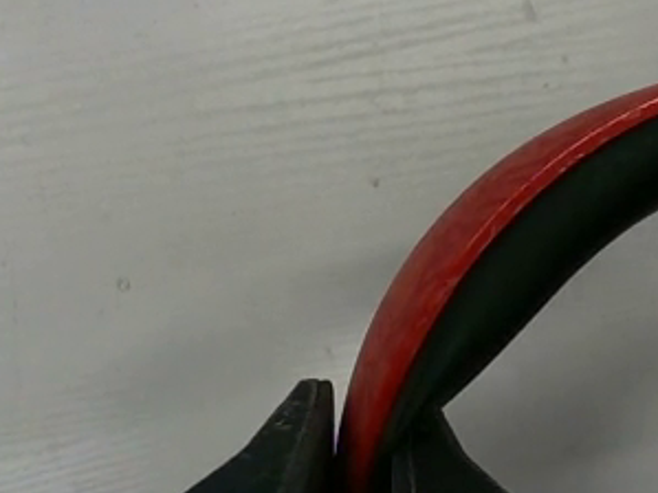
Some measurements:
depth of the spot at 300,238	11 inches
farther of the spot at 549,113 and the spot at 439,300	The spot at 549,113
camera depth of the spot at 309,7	11 inches
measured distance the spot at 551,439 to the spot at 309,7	7 inches
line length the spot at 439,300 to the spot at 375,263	7 inches
